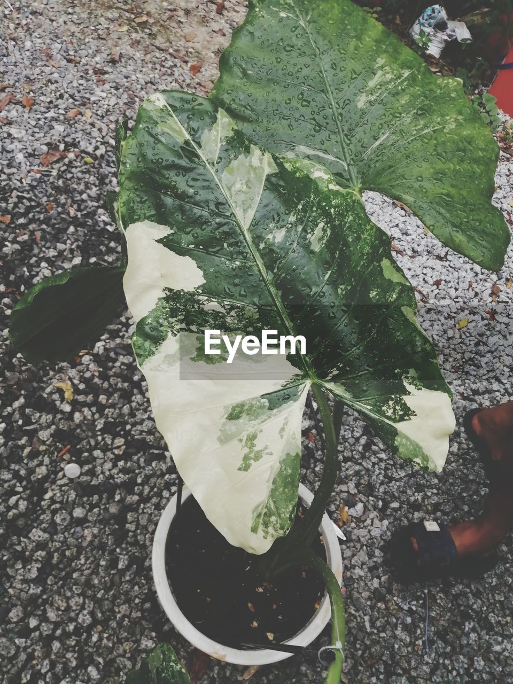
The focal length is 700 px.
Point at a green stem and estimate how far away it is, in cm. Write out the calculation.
Location: (326, 479)
Edges: (305, 546), (324, 390)
Apparent size = sqrt((324 - 305)**2 + (546 - 390)**2) = 157 px
True size ~ 18.7 cm
Distance = focal length * true size / apparent size = 700 * 18.7 / 157 = 83.4 cm
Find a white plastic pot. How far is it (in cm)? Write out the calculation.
Location: (222, 648)
Edges: (156, 587), (328, 600)
Apparent size = sqrt((328 - 156)**2 + (600 - 587)**2) = 172 px
True size ~ 25.6 cm
Distance = focal length * true size / apparent size = 700 * 25.6 / 172 = 104.2 cm
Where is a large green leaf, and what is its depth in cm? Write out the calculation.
Location: (255, 283)
Edges: (170, 92), (289, 522)
Apparent size = sqrt((289 - 170)**2 + (522 - 92)**2) = 446 px
True size ~ 48.8 cm
Distance = focal length * true size / apparent size = 700 * 48.8 / 446 = 76.6 cm
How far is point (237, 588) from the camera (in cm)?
106.5
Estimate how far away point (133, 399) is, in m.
1.410
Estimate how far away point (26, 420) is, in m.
1.339
